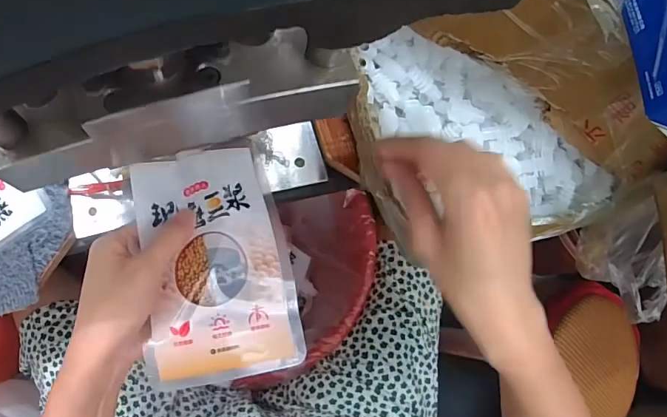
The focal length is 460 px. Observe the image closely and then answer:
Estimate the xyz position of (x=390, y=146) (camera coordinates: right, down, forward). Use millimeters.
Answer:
(33, -35, 258)

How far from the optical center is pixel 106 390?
24.5 cm

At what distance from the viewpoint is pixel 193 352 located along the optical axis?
272 mm

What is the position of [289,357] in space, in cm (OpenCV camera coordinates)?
(-2.7, 9.9, 29.1)

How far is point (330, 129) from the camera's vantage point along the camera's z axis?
1.275 feet

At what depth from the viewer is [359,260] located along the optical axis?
1.927ft

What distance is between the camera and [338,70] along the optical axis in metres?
0.237

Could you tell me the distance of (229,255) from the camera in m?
0.291

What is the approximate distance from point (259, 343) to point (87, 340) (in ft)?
0.365

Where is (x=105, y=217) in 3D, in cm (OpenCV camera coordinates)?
(-18.4, 0.5, 33.8)

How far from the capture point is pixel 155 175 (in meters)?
0.299

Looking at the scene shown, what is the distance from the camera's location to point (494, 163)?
0.836 ft

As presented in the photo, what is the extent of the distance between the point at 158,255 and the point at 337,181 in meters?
0.169

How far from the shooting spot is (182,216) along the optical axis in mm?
295
